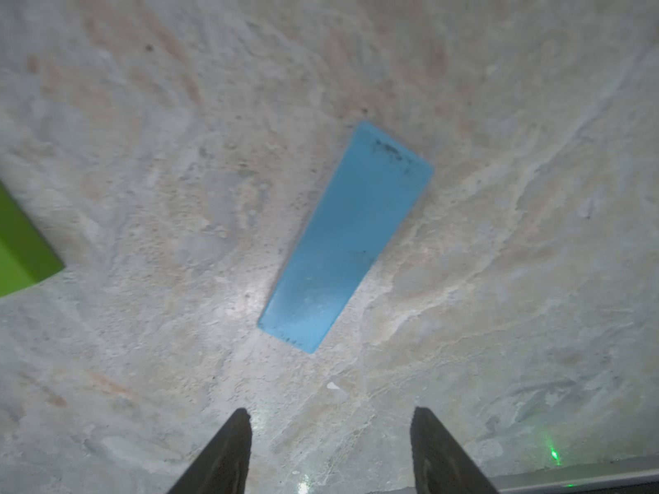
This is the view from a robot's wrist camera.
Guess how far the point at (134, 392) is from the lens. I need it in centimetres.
16.3cm
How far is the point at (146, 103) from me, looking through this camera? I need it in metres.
0.104m
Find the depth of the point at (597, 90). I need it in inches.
3.8in
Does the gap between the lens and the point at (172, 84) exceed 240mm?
no
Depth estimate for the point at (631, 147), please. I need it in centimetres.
10.1cm
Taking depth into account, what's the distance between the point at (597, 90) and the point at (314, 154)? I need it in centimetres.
9.8cm
